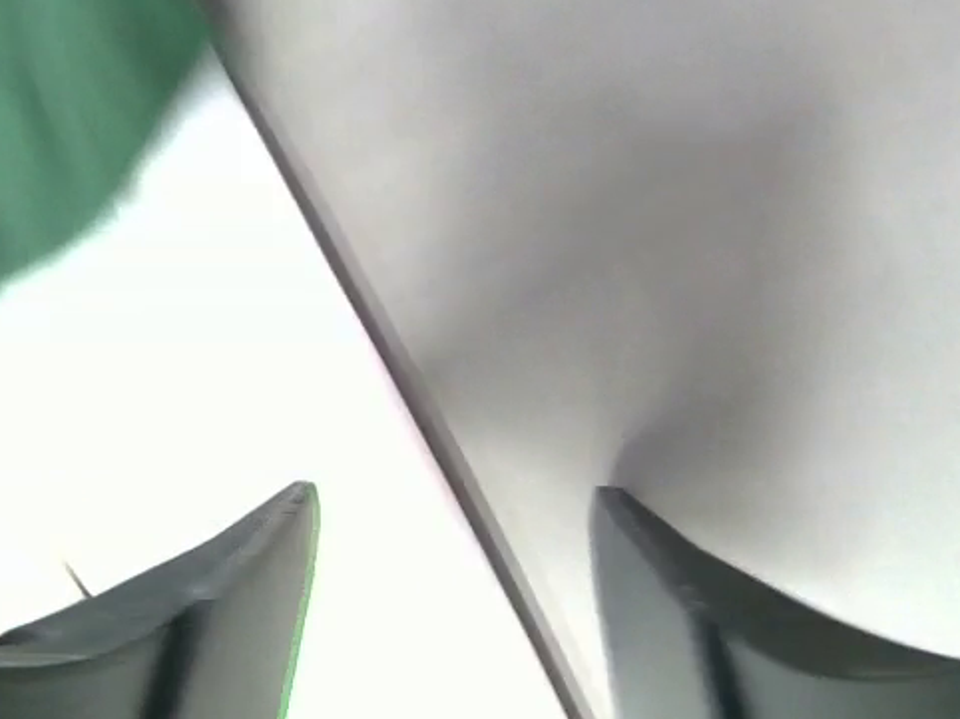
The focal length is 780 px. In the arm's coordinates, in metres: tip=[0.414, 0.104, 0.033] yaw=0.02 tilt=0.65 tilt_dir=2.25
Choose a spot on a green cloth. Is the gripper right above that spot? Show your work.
Green cloth: pixel (10, 62)
Where the gripper would land: (488, 463)
Error right in the picture ~ -0.105 m
Error up in the picture ~ 0.079 m
Picture right, in the arm's axes = (cos(yaw), sin(yaw)) = (cos(0.02), sin(0.02)) = (1.000, 0.020)
Picture up, in the arm's axes = (-sin(yaw), cos(yaw)) = (-0.020, 1.000)
Move = error right * picture right + error up * picture up = -0.105 * (1.000, 0.020) + 0.079 * (-0.020, 1.000) = (-0.107, 0.077) m
New position = tip + move = (0.414, 0.104) + (-0.107, 0.077) = (0.307, 0.181) m
Distance to move = sqrt((-0.107)**2 + 0.077**2) = 0.132 m
Lined up (within 0.02 m)? 0.132 >= 0.02, so no
